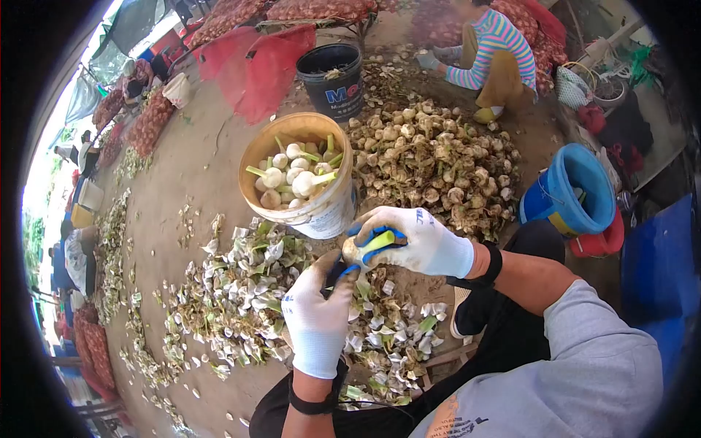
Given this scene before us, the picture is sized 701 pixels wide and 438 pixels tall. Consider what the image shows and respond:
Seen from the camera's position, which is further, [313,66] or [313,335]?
[313,66]

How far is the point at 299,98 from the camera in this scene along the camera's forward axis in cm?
116.8

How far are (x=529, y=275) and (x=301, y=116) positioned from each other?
0.69 meters

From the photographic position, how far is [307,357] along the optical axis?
228 millimetres

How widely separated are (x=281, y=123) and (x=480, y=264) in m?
0.66

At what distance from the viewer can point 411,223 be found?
0.836ft

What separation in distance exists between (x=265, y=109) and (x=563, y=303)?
1317 mm

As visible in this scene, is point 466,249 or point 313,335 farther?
point 466,249

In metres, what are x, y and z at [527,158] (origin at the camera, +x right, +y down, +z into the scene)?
(0.884, -0.365, 0.973)

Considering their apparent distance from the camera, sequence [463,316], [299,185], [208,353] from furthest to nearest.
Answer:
[208,353], [463,316], [299,185]

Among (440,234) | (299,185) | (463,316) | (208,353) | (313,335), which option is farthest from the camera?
(208,353)

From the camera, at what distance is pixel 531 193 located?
0.75m

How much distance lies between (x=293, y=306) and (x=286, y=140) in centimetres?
60.9

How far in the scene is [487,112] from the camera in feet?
3.31

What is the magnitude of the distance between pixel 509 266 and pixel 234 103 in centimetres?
163.0

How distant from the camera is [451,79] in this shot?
0.92 meters

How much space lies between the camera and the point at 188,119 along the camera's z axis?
1270 mm

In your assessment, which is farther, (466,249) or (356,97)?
(356,97)

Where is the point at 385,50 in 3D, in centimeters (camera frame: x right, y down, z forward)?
(13.7, -125.8, 126.5)

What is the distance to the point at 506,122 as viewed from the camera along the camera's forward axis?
3.419ft

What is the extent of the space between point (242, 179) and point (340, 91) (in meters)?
0.59

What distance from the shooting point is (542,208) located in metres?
0.66

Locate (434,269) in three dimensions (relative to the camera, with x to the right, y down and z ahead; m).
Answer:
(0.085, 0.057, 0.274)
